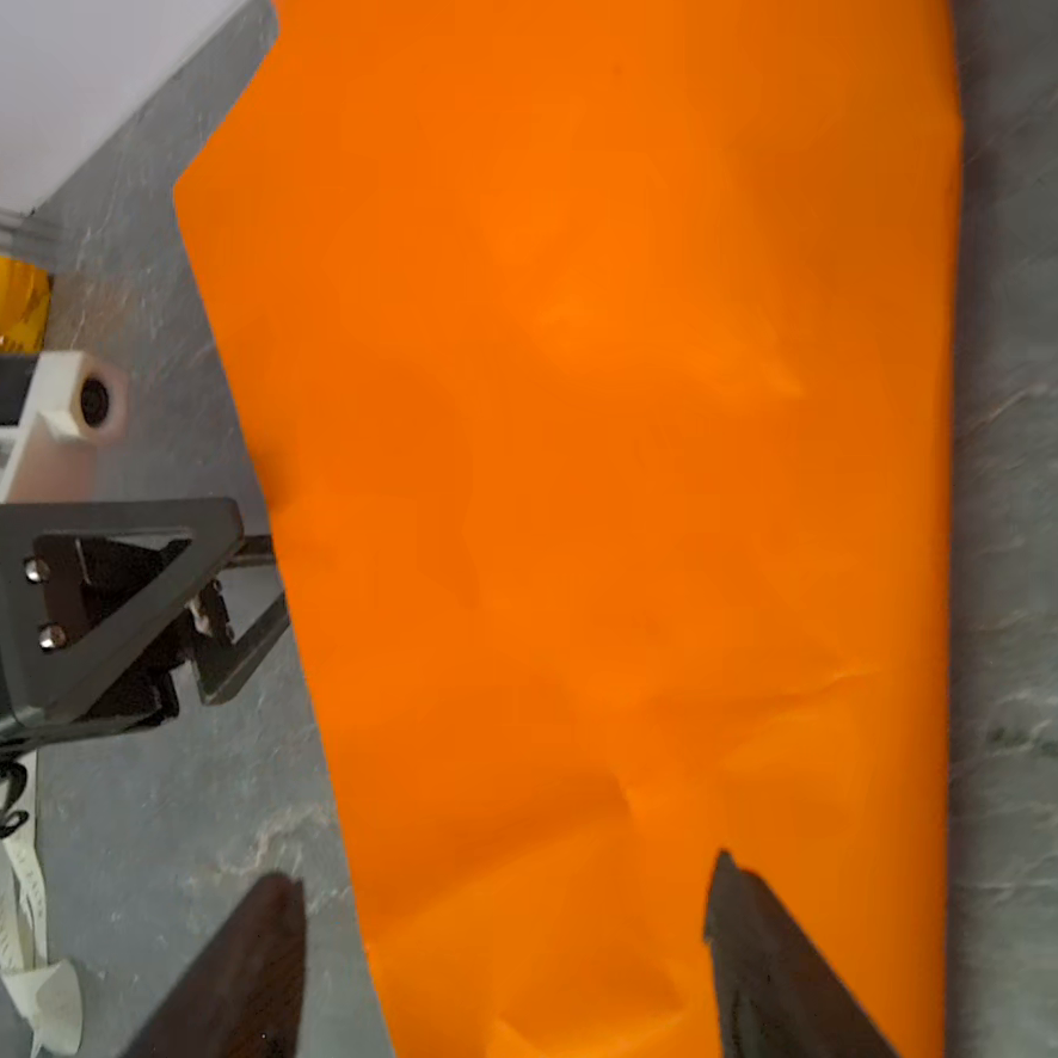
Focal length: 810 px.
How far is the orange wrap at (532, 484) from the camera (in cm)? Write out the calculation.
Actual span ≈ 20.1 cm
Edge pixels: (264, 484), (946, 484)
Apparent span = 946 − 264 = 682 px
Distance from the camera = focal length × actual span ÷ apparent span = 810 × 20.1 ÷ 682 = 23.9 cm
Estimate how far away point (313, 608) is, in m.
0.25
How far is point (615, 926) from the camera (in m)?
0.19
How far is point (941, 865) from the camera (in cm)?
17.6
